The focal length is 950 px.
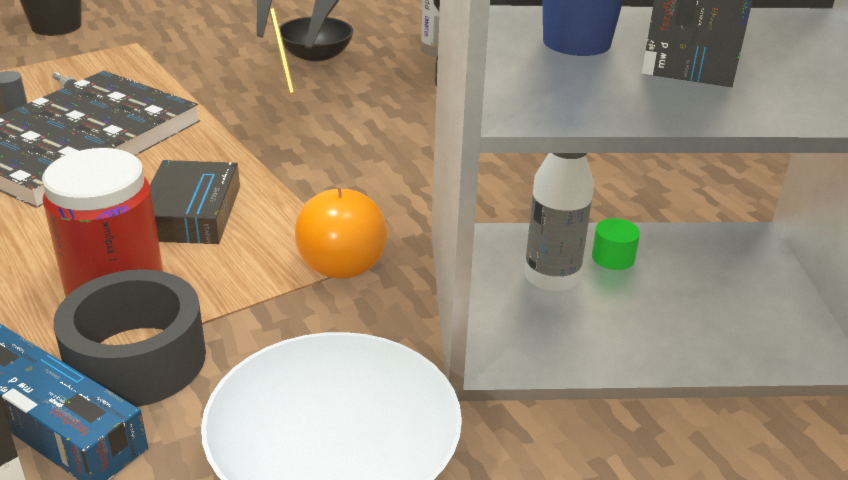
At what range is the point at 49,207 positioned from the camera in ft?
2.367

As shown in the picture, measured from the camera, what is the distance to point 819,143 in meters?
0.590

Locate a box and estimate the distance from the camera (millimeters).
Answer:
(193,200), 862 millimeters

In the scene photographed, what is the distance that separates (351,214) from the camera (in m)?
0.777

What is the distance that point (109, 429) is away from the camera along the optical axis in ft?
2.010

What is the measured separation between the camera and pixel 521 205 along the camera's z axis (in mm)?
928

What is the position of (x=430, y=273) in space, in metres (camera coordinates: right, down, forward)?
(0.006, 0.029, 0.831)

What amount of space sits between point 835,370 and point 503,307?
0.849 feet

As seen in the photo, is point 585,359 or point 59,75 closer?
point 585,359

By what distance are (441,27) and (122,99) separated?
0.458 m

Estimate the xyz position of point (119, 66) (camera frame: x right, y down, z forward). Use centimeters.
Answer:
(-37.5, -21.4, 116.4)

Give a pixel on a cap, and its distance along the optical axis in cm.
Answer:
[615, 243], 80.8 cm

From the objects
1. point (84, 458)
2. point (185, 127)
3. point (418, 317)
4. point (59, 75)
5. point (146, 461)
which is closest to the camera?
point (84, 458)

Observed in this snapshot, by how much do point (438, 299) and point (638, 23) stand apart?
27.4 cm

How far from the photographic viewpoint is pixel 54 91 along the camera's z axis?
1.102m

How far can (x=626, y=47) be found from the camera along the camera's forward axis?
69.7 centimetres

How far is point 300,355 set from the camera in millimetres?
689

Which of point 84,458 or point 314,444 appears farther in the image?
point 314,444

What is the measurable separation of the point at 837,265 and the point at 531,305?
9.87 inches
